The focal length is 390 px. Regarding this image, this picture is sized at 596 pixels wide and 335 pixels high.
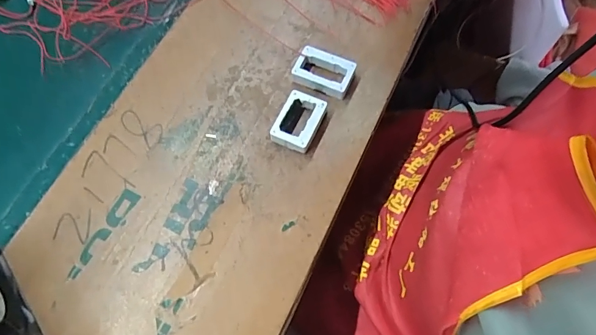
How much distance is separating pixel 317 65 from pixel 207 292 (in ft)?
0.847

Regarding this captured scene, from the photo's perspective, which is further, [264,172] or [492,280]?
[264,172]

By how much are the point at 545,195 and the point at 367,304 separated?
24.7 cm

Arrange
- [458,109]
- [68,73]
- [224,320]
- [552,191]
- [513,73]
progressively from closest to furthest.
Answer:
[552,191]
[224,320]
[68,73]
[458,109]
[513,73]

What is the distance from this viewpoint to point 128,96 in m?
0.418

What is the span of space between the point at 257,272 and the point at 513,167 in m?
0.223

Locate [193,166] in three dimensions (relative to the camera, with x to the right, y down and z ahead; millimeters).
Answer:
(-104, -1, 392)

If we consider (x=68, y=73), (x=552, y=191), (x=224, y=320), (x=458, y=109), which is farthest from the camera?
(x=458, y=109)

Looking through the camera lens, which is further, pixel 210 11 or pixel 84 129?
pixel 210 11

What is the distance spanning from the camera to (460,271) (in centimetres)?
28.9

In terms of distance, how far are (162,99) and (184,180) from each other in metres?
0.095

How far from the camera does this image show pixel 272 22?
17.98 inches

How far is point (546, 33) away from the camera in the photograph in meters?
0.696

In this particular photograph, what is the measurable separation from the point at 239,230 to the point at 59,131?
220 mm

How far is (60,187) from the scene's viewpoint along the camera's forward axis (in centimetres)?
38.4

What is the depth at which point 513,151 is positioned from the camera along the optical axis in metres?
0.251

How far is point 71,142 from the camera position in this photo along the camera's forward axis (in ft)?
1.331

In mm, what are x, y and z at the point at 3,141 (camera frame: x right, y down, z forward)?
(-303, -27, 405)

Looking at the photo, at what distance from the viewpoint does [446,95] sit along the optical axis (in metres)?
0.548

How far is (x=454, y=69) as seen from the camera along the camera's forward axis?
2.414 ft

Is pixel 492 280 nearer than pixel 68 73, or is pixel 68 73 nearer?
pixel 492 280

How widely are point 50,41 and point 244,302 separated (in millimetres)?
366

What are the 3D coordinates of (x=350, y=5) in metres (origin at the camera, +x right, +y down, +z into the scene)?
(0.062, -0.190, 0.461)
